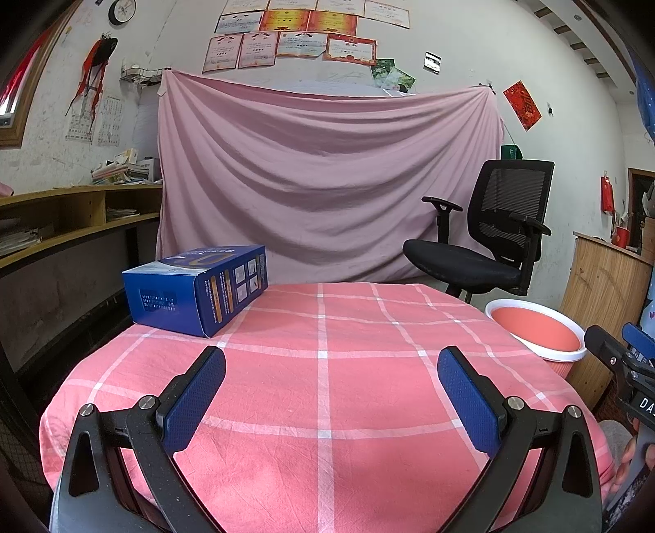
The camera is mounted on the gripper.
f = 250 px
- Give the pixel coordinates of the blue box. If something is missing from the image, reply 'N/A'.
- 196,287
